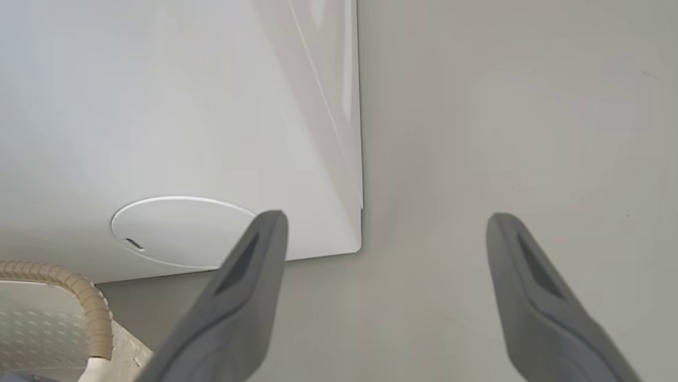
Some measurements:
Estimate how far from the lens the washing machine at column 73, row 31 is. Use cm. 19.2 cm
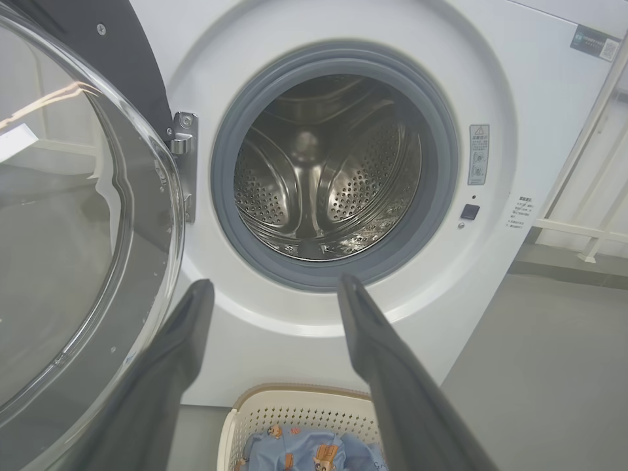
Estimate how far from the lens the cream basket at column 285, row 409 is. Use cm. 52.0 cm
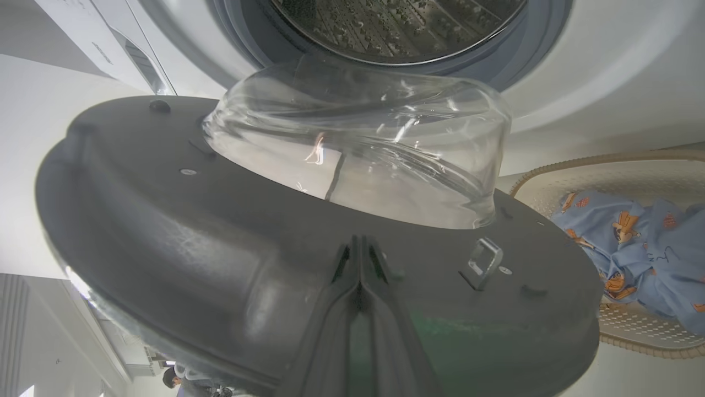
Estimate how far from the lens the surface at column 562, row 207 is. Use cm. 43.9 cm
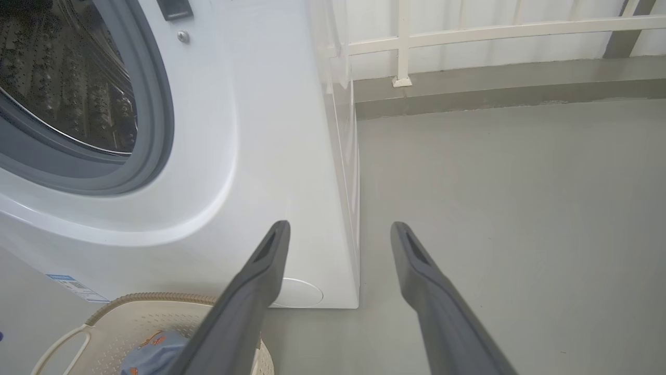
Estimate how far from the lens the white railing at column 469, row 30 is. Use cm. 76.4 cm
